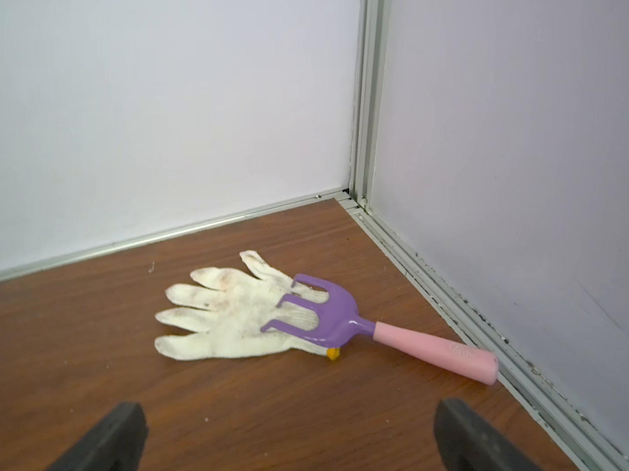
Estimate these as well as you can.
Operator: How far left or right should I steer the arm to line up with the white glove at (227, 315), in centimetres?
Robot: Left 5.6 cm.
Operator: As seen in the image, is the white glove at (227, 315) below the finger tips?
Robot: No.
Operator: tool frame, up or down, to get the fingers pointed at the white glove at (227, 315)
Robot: Down.
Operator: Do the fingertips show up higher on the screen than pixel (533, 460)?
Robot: Yes.
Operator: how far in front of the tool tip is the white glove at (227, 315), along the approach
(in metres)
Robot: ~0.198 m.
